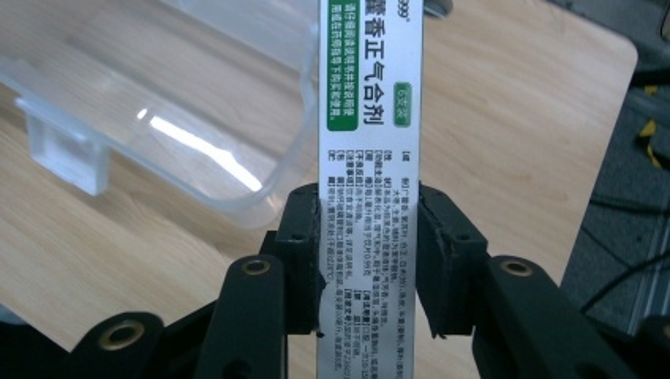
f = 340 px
### What's the depth to the box at column 196, row 119? Don't use digits.
thirty-five centimetres

### What's the depth to the surface at column 471, row 269? Don't use digits.
seven centimetres

### What's the depth to the surface at column 195, row 296? Don't use digits.
thirty centimetres

